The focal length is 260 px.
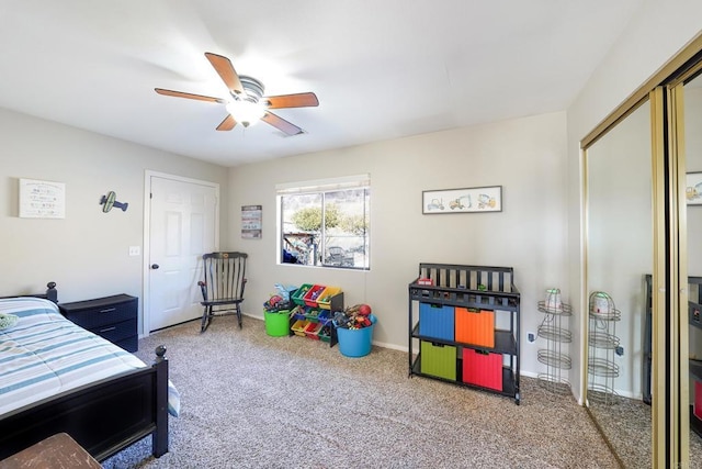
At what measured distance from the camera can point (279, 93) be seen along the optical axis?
2.12m

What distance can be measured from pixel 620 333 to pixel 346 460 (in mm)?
1866

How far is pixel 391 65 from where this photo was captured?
1.78 metres

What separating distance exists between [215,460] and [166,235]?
3.00m

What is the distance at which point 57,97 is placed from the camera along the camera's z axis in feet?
7.23

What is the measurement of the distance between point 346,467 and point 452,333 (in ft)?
4.39

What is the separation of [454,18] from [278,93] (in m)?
1.35

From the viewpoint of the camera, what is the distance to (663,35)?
115 cm

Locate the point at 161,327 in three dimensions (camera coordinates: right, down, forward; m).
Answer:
(-2.55, 1.26, 3.57)

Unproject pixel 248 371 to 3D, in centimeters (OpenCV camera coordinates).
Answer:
(-99, 132, 255)

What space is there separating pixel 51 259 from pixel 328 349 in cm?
300

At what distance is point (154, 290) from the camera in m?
3.49

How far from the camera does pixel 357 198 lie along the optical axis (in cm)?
341

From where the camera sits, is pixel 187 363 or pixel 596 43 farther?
pixel 187 363

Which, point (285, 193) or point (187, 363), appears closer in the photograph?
point (187, 363)

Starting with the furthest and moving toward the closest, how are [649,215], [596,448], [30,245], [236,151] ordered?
[236,151], [30,245], [596,448], [649,215]

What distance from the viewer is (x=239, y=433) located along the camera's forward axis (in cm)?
177

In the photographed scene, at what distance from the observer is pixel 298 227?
3.90 m

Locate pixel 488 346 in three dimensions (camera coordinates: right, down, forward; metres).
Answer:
(1.16, 0.95, 2.23)

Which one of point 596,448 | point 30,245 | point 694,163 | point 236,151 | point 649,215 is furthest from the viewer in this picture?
point 236,151

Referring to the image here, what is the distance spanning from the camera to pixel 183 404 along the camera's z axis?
2049 millimetres

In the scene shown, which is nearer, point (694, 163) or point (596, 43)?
point (694, 163)

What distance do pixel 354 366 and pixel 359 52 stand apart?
2.67m
